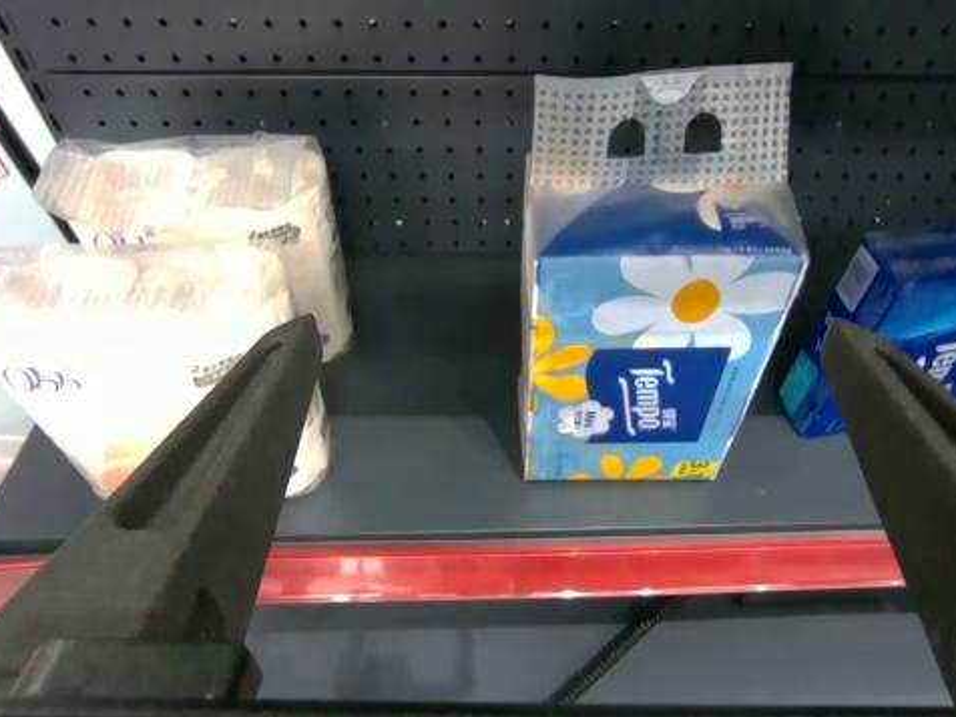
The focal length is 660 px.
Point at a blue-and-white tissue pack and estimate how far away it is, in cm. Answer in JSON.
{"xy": [665, 242], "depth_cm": 31.8}
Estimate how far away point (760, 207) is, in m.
0.335
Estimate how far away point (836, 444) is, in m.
0.490
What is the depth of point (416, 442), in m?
0.482
